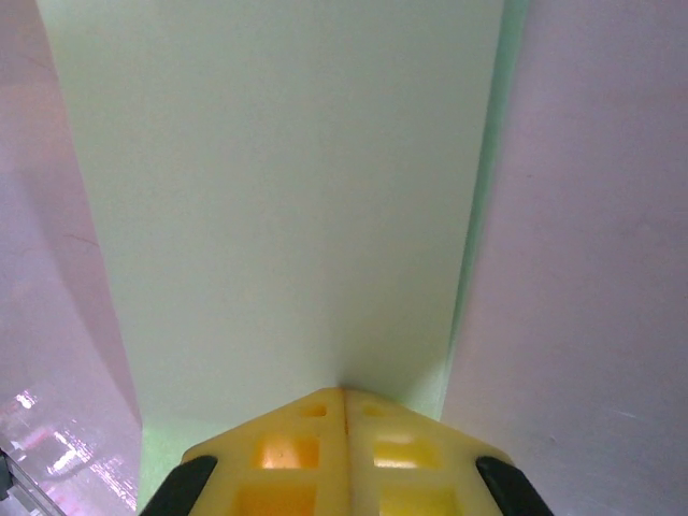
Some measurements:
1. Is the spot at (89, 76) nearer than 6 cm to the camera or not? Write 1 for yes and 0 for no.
0
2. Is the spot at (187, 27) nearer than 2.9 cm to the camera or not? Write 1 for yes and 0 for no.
0
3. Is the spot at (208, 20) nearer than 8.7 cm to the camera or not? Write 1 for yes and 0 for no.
1
